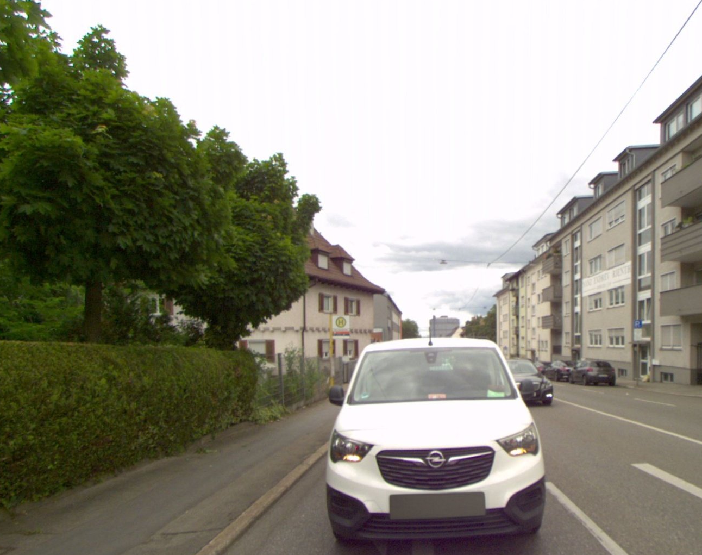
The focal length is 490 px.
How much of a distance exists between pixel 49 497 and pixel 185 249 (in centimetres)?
307

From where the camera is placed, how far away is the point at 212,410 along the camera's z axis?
885cm

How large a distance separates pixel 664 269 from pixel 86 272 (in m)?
27.0

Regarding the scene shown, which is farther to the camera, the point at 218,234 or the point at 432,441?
the point at 218,234

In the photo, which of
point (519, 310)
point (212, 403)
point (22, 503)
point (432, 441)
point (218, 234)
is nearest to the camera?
point (432, 441)

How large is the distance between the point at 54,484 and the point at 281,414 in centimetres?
801

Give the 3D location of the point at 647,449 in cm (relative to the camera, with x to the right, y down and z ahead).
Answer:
(502, 285, 728)

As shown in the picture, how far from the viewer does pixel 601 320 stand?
1325 inches

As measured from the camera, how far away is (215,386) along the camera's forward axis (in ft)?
29.6

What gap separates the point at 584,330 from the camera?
1472 inches

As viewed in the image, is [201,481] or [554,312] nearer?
[201,481]

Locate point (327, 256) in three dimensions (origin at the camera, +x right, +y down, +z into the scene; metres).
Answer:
(-1.19, -1.17, 33.43)

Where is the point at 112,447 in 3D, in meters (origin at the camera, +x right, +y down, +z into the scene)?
(-2.71, 2.02, 6.11)

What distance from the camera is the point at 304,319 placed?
2993 cm

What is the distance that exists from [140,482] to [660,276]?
88.5ft

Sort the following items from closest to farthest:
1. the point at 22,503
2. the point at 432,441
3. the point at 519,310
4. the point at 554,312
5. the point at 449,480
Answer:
the point at 449,480, the point at 432,441, the point at 22,503, the point at 554,312, the point at 519,310

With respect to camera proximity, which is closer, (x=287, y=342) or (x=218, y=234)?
(x=218, y=234)

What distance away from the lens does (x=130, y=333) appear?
40.7 ft

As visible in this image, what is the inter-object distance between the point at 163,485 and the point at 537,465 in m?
4.99

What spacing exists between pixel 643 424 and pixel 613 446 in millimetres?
3017

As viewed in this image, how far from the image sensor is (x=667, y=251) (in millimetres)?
22561

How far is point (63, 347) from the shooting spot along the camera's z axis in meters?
11.4

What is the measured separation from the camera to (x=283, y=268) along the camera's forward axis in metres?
10.3
